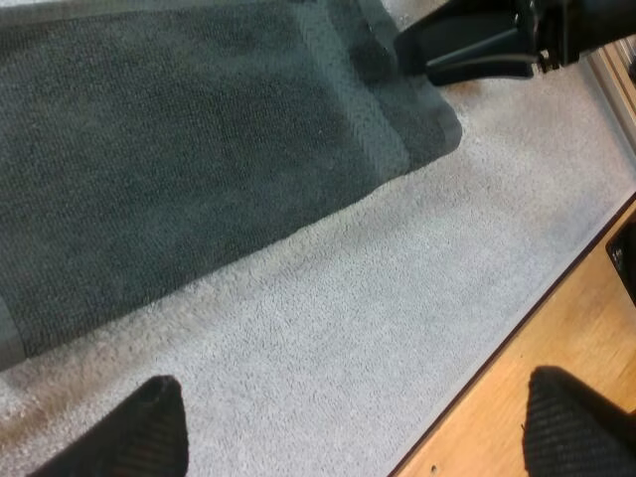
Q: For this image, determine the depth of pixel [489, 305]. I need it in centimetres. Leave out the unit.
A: 41.4
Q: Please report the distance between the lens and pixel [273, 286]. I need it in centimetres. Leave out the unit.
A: 32.8
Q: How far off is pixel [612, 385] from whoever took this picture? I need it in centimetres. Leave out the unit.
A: 46.7
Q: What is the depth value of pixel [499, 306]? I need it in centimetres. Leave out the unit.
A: 41.8
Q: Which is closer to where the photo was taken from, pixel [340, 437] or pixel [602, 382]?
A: pixel [340, 437]
